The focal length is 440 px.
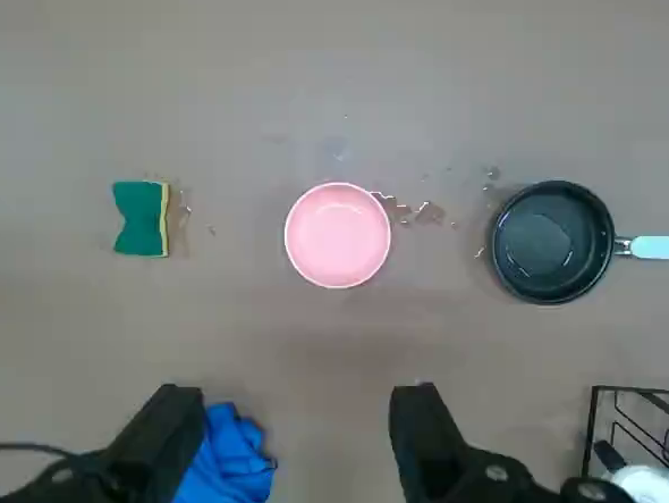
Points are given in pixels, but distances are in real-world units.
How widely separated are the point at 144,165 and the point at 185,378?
0.32 metres

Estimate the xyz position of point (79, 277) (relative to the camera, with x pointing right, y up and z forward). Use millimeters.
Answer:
(-372, -38, 630)

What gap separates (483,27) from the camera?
575 mm

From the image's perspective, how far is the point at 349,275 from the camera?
589mm

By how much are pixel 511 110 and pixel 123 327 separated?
2.057 ft

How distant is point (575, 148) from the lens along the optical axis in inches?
23.26

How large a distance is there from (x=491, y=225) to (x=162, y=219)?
450 millimetres

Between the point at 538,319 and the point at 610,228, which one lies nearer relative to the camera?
the point at 610,228

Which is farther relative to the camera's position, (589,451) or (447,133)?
(589,451)

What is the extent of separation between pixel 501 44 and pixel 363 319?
1.353ft

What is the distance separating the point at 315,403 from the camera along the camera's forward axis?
64.4 cm

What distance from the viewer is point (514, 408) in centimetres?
63.7

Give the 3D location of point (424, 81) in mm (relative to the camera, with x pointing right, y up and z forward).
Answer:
(120, 227, 585)

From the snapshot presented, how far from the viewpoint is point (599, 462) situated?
636mm

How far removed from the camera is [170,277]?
62.7 centimetres

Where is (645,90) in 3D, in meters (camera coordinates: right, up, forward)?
(0.409, 0.212, 0.580)

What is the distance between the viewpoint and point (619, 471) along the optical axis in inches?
21.09

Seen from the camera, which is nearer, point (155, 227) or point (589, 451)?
point (155, 227)

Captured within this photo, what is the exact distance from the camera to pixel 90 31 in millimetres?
588

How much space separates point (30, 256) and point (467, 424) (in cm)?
68.6

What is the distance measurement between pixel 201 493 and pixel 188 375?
0.17m
